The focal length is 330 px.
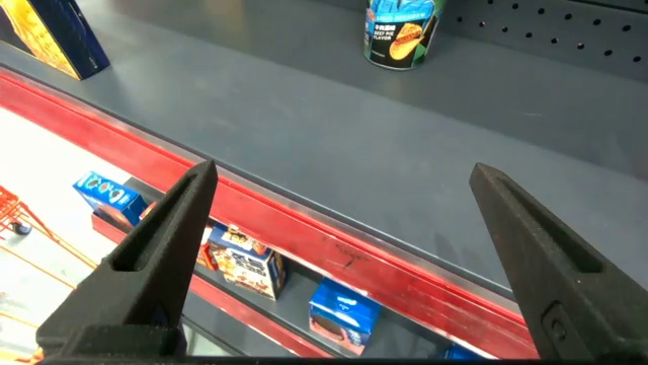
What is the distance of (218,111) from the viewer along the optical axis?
31.1 centimetres

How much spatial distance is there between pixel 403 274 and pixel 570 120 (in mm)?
236

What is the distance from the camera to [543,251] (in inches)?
3.24

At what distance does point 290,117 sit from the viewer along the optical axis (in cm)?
30.8

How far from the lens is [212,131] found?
0.295m

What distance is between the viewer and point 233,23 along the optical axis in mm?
415

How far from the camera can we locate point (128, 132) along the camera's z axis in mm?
299

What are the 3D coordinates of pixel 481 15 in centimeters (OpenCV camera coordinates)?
(18.2, -18.9, 36.7)

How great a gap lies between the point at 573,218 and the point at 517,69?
0.191 metres

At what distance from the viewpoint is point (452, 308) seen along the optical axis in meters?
0.234

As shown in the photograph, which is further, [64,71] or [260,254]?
[260,254]

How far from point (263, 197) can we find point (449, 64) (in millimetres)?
255

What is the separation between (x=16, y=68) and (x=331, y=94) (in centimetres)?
34.4

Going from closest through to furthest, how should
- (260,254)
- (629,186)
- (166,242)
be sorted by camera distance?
(166,242) < (629,186) < (260,254)

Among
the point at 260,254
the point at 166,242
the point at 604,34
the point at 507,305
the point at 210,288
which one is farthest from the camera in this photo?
the point at 210,288

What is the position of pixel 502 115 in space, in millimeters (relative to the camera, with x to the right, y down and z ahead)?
(176, -66, 315)

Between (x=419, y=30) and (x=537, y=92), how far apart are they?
0.142 meters

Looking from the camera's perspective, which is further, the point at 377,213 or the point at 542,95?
the point at 542,95

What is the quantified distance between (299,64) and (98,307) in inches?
13.09

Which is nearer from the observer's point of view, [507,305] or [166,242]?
[166,242]

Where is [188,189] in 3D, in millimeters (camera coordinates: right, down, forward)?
(-42, 2, 104)

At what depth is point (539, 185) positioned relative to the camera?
0.268 m

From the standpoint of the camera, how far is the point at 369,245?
0.238 m
